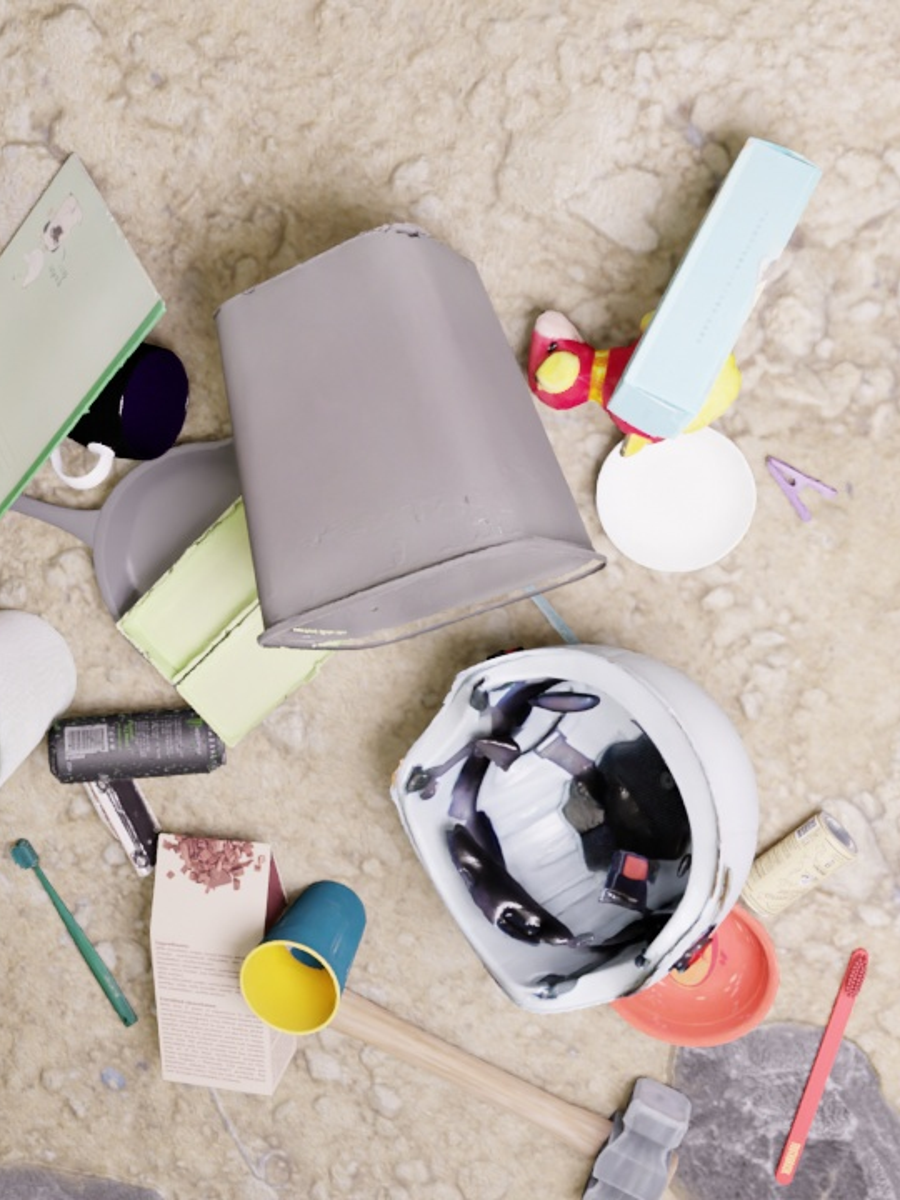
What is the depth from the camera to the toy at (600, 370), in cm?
100.8
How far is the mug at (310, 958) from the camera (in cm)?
118.7
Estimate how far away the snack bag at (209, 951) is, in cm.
124.5
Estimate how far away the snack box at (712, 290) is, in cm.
94.3
